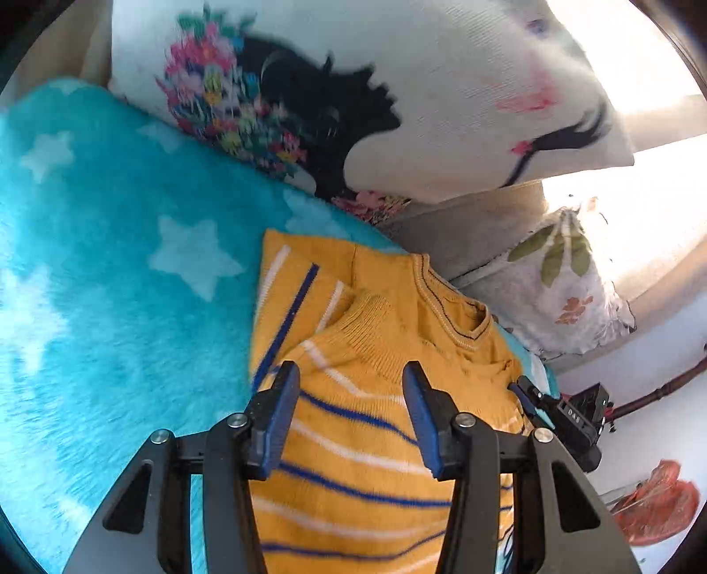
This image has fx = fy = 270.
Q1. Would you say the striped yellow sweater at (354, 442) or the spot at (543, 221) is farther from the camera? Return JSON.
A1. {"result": "spot at (543, 221)"}

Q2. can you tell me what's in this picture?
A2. a gripper is reaching toward a mustard yellow sweater with blue and white stripes on a starry teal blanket, with printed pillows behind it and another gripper off to the right.

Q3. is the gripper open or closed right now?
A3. the gripper is open.

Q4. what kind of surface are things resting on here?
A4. a soft teal blanket with pale stars

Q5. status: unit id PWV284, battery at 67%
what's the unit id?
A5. PWV284

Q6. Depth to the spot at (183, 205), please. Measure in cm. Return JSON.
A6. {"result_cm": 14.3}

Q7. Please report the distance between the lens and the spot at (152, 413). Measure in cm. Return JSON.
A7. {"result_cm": 9.3}

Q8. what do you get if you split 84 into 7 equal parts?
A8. 12 in each part

